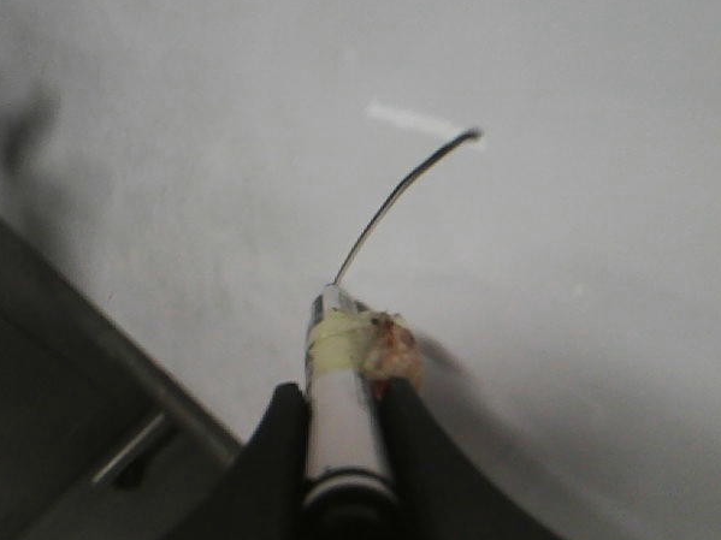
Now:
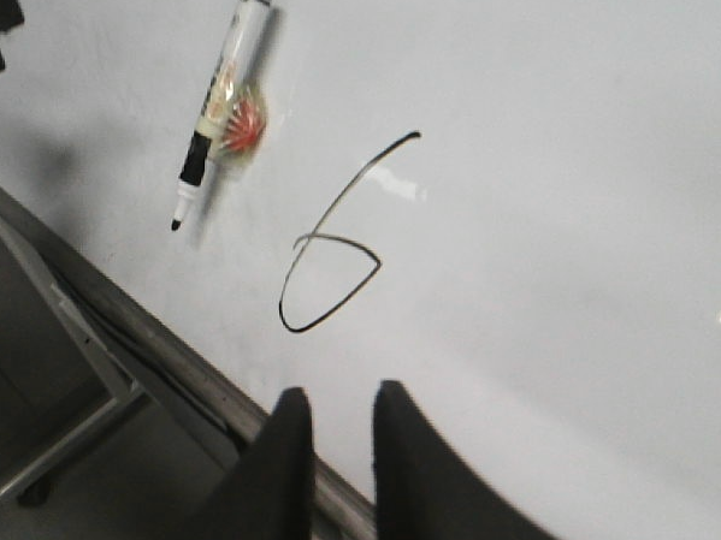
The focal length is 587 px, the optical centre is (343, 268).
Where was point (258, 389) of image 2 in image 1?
hidden
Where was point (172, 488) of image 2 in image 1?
hidden
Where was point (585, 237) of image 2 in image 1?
out of view
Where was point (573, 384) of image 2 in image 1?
out of view
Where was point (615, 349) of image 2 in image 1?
out of view
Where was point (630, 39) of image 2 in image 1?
out of view
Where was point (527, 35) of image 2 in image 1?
out of view
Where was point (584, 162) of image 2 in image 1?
out of view
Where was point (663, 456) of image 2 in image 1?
out of view
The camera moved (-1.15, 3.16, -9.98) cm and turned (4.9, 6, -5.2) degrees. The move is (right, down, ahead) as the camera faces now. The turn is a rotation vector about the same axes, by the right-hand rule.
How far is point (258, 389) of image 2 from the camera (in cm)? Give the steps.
Match in image 1: hidden, so can't triangulate
Depth ≈ 32.8 cm
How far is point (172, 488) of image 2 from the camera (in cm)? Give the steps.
Match in image 1: hidden, so can't triangulate
Depth ≈ 130.6 cm
